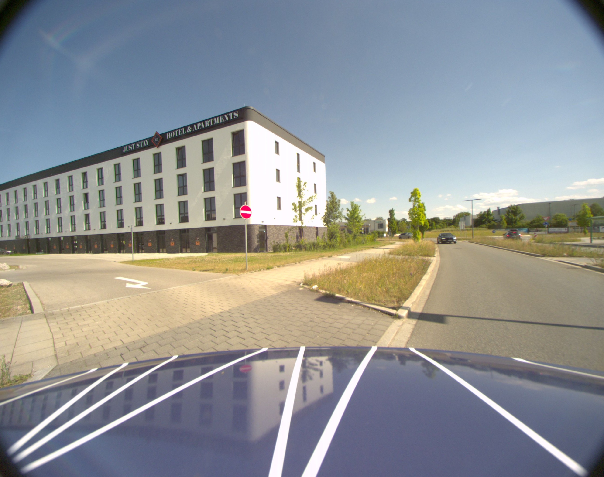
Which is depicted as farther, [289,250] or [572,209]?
[572,209]

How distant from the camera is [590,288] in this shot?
5.69 metres

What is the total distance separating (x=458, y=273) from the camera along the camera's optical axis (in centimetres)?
873

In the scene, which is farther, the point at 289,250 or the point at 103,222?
the point at 103,222

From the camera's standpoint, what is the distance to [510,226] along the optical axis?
69.0 m

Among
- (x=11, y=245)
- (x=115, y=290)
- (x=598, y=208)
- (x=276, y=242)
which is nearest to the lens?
(x=115, y=290)

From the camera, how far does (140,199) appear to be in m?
28.1

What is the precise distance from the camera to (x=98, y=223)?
31.3 metres

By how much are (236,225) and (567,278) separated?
21.7 m

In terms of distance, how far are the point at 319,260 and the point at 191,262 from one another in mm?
8728

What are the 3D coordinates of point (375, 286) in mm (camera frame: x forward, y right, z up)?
(5708, 1941, -1238)

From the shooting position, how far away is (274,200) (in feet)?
77.3

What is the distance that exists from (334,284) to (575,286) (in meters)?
6.73

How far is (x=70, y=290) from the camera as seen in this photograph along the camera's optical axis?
759cm

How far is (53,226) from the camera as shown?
36661mm

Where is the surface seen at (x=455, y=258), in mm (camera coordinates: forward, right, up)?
(14398, 10321, -1169)

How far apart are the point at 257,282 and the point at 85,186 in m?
42.2

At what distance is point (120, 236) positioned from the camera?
97.2 ft

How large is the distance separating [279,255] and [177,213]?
16285mm

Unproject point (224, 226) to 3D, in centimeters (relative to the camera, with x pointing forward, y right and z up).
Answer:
(2239, -831, 157)

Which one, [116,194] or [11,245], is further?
[11,245]

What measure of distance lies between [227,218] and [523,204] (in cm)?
9477

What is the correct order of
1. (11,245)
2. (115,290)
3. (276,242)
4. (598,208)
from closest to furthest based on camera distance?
(115,290)
(276,242)
(11,245)
(598,208)
